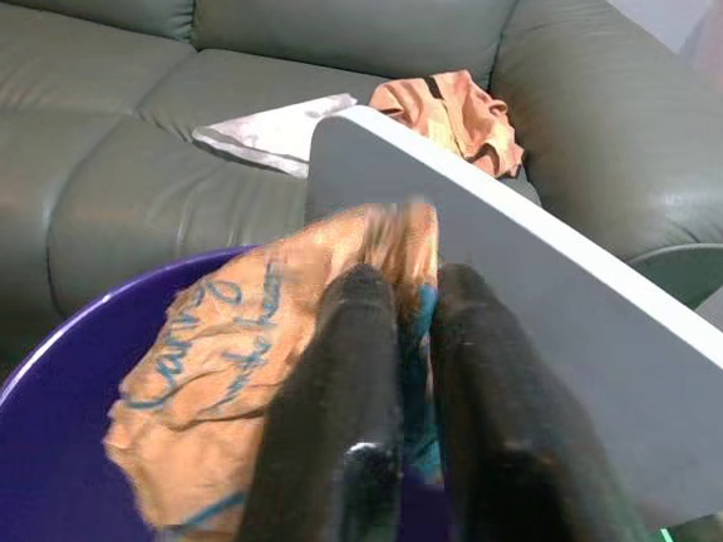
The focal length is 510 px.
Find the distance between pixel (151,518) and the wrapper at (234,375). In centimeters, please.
That's roughly 3.4 centimeters.
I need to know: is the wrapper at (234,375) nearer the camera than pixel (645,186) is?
yes
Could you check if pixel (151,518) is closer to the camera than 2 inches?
no
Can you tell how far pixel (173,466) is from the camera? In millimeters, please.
That's 111 millimeters.
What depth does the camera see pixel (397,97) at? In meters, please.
That's 0.763 meters.
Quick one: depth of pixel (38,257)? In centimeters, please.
Approximately 55.3 centimeters.
